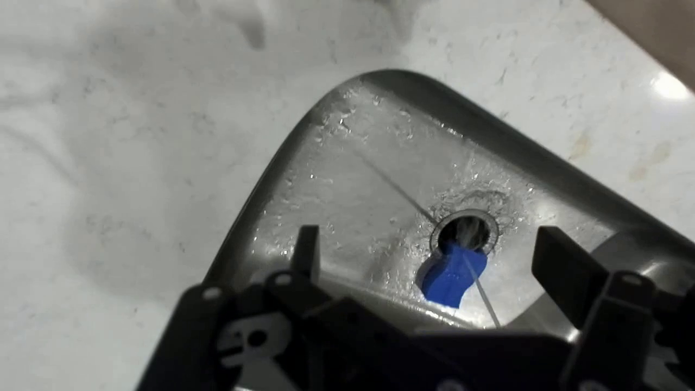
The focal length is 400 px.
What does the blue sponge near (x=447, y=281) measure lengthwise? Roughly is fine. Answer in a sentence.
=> The estimated length of the blue sponge near (x=447, y=281) is 0.11 m.
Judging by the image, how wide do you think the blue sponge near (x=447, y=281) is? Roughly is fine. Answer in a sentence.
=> From the image, the width of the blue sponge near (x=447, y=281) is estimated at 0.07 m.
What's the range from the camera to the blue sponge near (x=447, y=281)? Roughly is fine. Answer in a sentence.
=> The z-distance from the camera to the blue sponge near (x=447, y=281) is 0.68 m.
